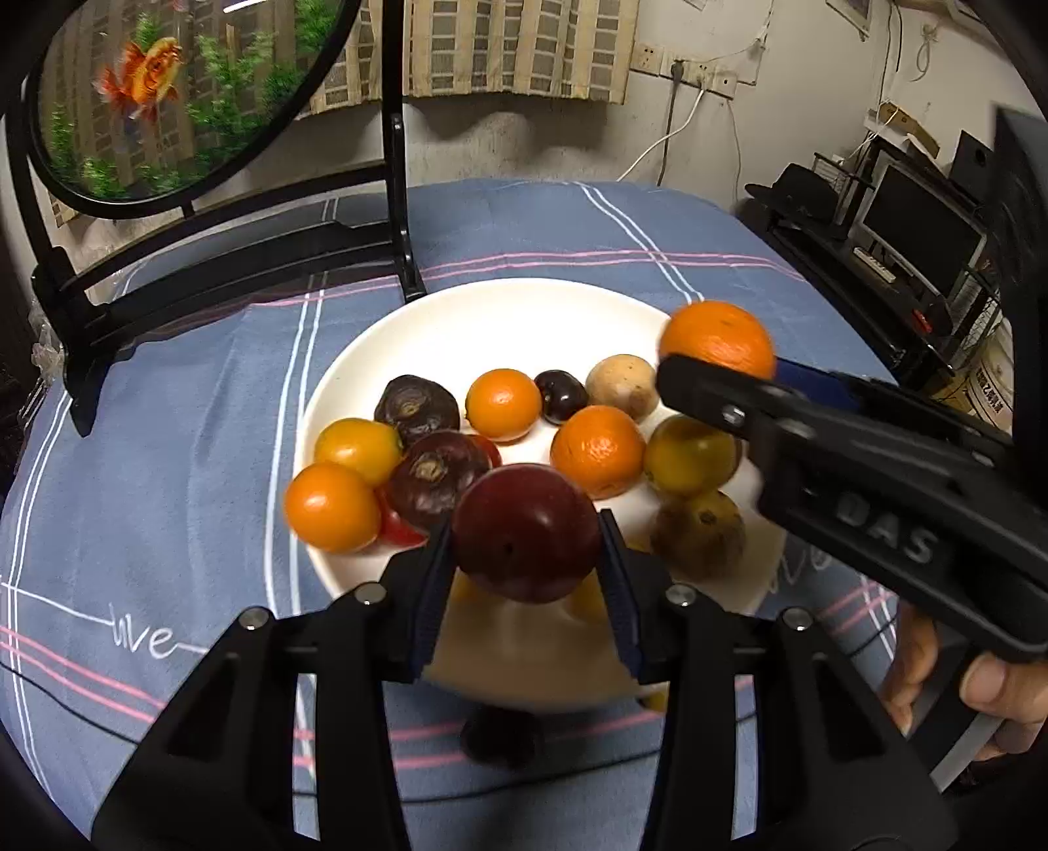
### I'd like to know the distance between the mandarin at column 716, row 338 and the dark red plum at column 524, row 531. No need to be exact. Answer in a sentence.
The dark red plum lies at a distance from the mandarin of about 9cm.

### I'd like to know the distance between the dark fruit at column 501, row 737 and the white plate at column 498, row 315. No need to be exact. Answer in a sentence.
The white plate lies at a distance from the dark fruit of about 24cm.

### Tell me: the mandarin or the white plate, which is nearer the camera? Answer in a sentence.
Looking at the mandarin and the white plate, what sits nearer the lens is the mandarin.

### For a two-finger grasp, how wide is the dark red plum? No need to be exact. Answer in a sentence.
Edge to edge, the dark red plum spans 4cm.

